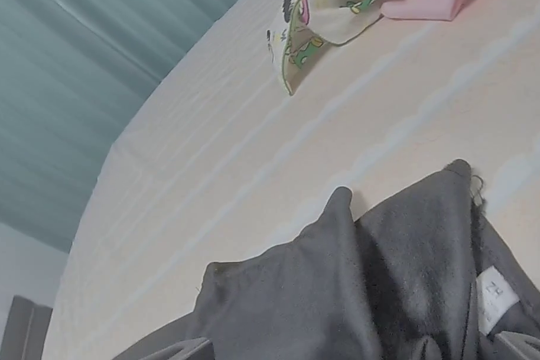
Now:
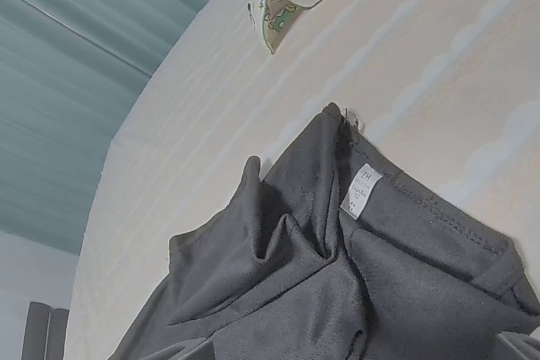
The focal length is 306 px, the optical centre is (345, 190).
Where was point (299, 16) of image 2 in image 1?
[325, 54]
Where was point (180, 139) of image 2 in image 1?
[177, 172]
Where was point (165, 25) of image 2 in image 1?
[179, 29]
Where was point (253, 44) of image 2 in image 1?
[267, 78]
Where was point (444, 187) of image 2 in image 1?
out of view
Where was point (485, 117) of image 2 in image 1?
out of view
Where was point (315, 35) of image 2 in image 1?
[346, 83]
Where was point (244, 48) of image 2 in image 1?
[258, 78]
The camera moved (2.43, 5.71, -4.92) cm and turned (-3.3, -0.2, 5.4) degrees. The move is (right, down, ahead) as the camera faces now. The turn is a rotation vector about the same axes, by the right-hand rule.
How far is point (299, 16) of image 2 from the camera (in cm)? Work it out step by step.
Same point in image 1: (325, 54)
Lens distortion: too large to triangulate
Depth ≈ 35.9 cm
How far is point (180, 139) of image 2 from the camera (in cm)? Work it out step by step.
Same point in image 1: (177, 172)
Lens distortion: too large to triangulate
Depth ≈ 46.4 cm
